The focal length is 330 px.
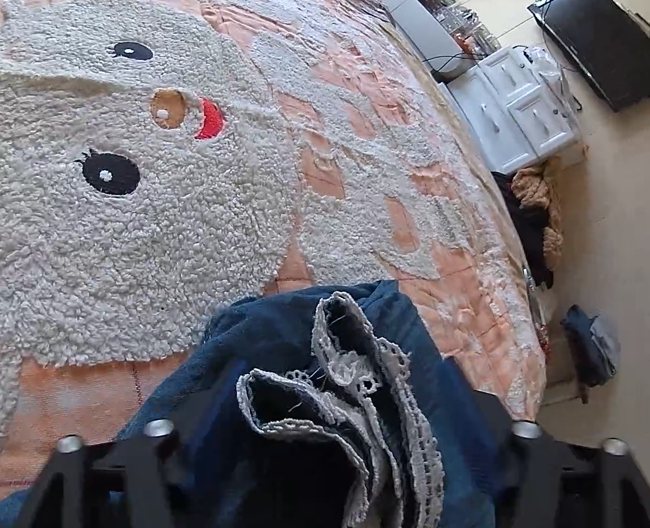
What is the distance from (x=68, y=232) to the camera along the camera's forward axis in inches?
4.39

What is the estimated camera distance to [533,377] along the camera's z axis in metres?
0.383

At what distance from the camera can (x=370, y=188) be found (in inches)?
11.28

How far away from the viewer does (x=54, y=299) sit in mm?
99

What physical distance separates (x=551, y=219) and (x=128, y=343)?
140.4cm

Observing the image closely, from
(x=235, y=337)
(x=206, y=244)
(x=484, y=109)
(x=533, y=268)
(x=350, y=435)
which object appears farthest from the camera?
(x=484, y=109)

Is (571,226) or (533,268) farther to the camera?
(571,226)

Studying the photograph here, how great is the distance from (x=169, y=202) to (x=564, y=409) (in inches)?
77.43

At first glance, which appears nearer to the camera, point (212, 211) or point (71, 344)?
point (71, 344)

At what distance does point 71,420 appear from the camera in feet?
0.280

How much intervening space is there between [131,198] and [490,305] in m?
0.379

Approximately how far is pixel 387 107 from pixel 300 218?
10.87 inches

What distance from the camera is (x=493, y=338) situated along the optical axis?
33.1 centimetres

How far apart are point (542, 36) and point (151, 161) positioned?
2.089 metres

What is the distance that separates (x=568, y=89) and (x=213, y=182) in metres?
1.624

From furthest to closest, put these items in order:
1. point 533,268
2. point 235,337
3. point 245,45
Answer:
point 533,268 > point 245,45 > point 235,337

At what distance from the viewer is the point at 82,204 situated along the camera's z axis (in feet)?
0.392

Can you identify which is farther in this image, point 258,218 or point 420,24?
point 420,24

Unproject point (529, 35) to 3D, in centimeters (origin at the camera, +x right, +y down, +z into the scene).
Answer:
(113.0, -132.6, 128.9)

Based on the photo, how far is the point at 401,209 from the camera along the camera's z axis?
0.310 metres

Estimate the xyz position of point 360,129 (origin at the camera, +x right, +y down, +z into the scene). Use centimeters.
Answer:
(3.6, -14.1, 32.7)

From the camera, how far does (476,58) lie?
1.258 meters

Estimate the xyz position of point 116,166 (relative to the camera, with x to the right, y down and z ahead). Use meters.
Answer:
(-0.104, -0.050, 0.137)
